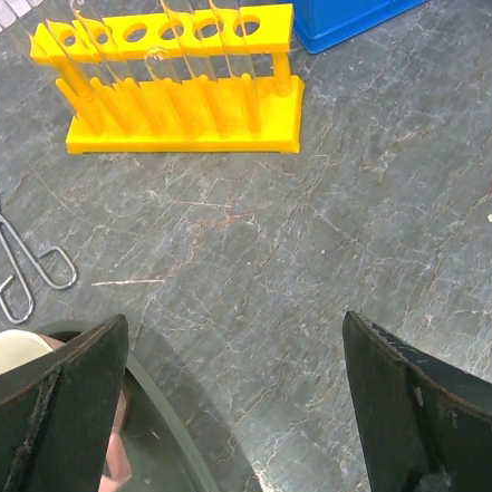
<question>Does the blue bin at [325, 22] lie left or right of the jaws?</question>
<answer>right</answer>
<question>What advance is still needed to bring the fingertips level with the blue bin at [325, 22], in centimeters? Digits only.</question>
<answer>35.3</answer>
